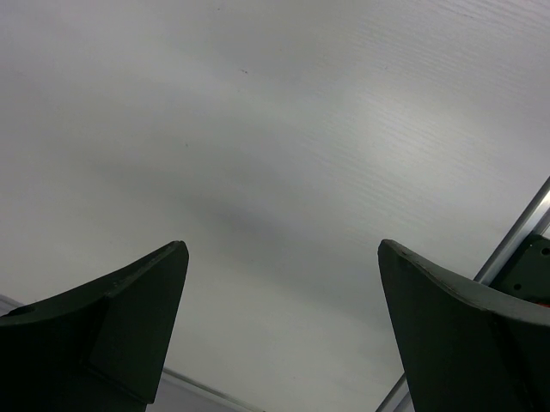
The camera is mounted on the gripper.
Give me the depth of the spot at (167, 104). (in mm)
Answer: 303
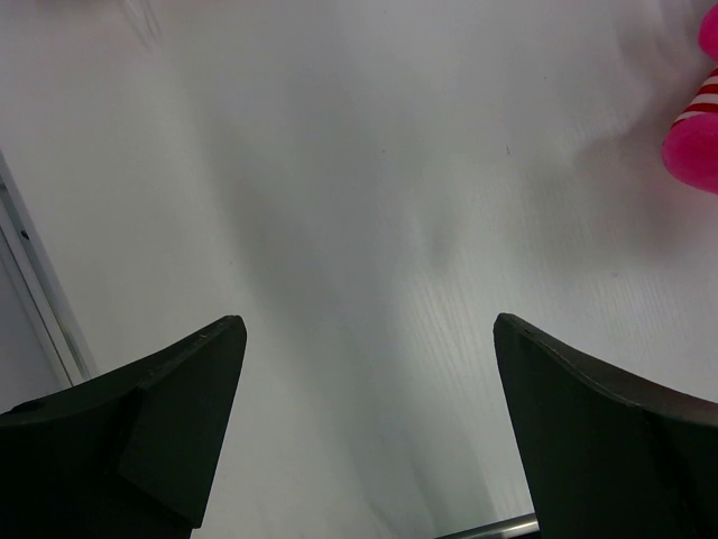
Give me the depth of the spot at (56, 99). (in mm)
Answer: 312
